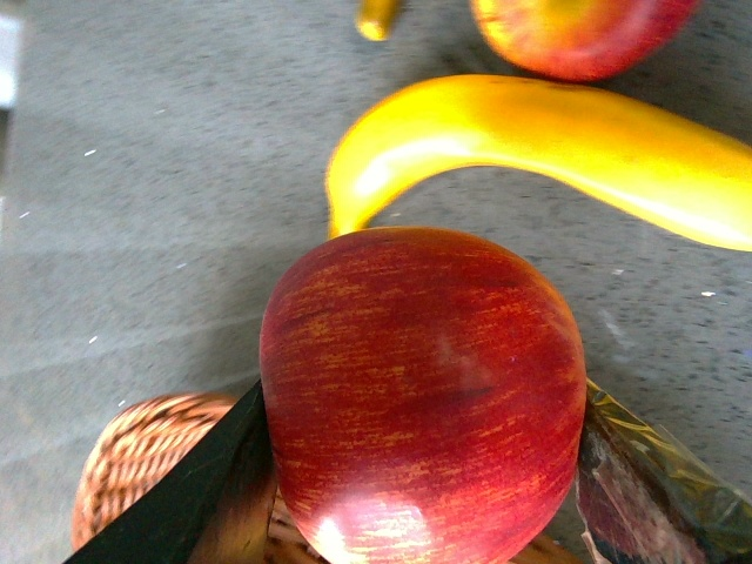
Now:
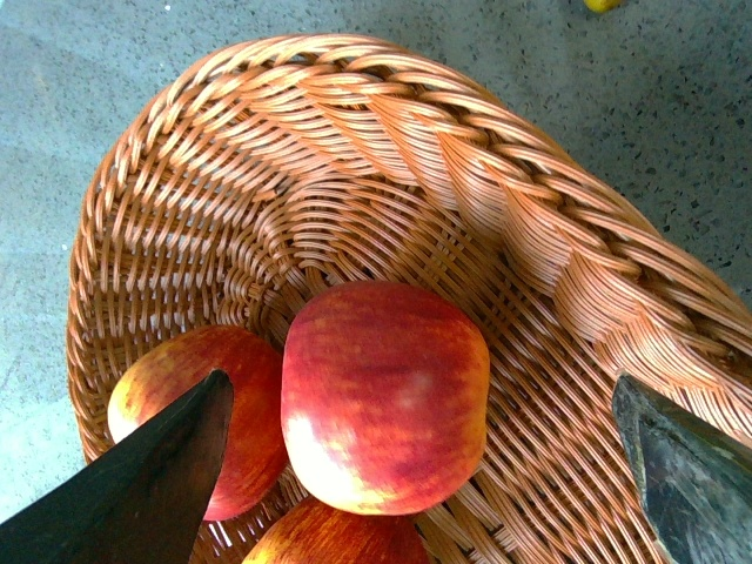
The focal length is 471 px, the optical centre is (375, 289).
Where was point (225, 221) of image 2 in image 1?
hidden
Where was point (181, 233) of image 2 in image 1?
hidden
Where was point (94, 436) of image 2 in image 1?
out of view
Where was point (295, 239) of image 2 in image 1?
hidden
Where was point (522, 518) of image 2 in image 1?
out of view
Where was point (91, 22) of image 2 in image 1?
[72, 332]
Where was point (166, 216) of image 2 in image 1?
hidden
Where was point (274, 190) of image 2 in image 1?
hidden
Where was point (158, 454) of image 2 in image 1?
on the gripper
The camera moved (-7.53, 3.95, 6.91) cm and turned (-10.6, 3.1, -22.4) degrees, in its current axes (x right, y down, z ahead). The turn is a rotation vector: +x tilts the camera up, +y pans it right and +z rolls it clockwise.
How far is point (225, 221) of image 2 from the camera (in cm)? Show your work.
Same point in image 1: hidden, so can't triangulate
Estimated depth ≈ 23.6 cm
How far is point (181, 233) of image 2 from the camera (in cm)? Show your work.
Same point in image 1: hidden, so can't triangulate
Estimated depth ≈ 22.9 cm
